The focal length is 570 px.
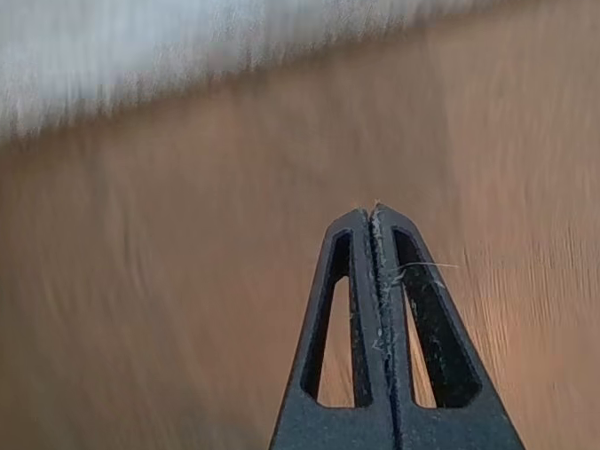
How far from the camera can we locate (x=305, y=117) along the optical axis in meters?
0.412

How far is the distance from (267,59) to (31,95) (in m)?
0.168

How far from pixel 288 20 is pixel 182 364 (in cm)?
28.6

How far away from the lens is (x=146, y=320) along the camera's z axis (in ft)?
1.551

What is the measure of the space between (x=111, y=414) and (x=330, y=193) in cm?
27.8

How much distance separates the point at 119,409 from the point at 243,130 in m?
0.271

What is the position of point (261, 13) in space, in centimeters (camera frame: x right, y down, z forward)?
(-2.5, -13.9, 38.6)

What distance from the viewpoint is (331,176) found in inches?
16.65

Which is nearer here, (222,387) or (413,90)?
(413,90)

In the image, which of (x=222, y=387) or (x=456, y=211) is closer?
(x=456, y=211)

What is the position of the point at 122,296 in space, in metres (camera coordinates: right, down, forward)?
(-0.144, 0.059, 0.468)

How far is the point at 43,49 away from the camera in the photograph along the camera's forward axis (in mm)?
404

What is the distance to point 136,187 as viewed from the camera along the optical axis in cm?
43.9

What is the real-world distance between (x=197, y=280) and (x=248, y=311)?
0.048 metres

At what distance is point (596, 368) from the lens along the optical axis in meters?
0.446

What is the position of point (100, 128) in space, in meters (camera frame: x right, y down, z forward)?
(-0.145, -0.070, 0.427)

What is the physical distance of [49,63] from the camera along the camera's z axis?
0.406 m

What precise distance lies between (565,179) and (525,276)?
0.078 meters

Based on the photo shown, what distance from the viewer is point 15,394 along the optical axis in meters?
0.506

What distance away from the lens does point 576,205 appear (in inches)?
16.20

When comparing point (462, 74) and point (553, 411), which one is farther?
point (553, 411)
